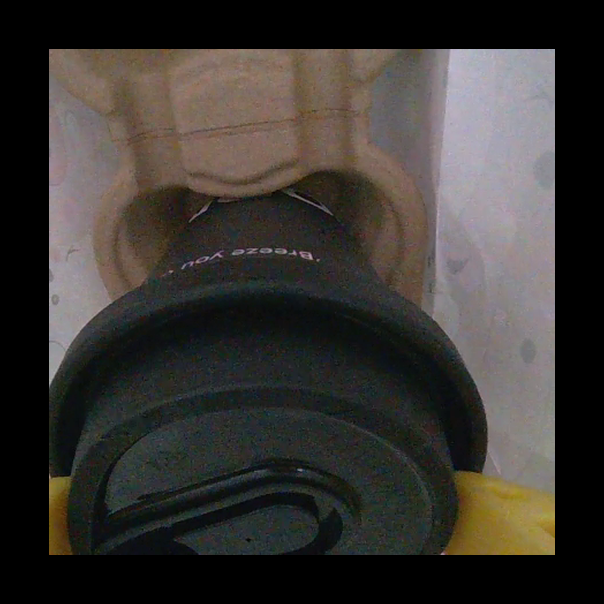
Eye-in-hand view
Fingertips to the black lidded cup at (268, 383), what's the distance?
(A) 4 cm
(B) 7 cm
(A)
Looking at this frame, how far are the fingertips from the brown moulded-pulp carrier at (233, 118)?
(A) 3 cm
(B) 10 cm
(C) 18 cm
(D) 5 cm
(B)
